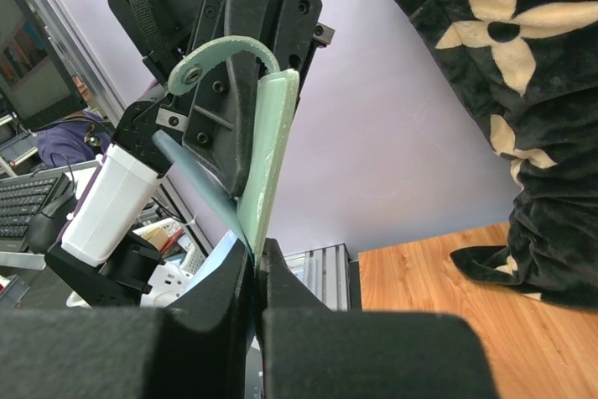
The axial distance from the jaws to the black flowered cushion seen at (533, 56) is 29.1 centimetres.
In this image, the black flowered cushion sits on the gripper's right.
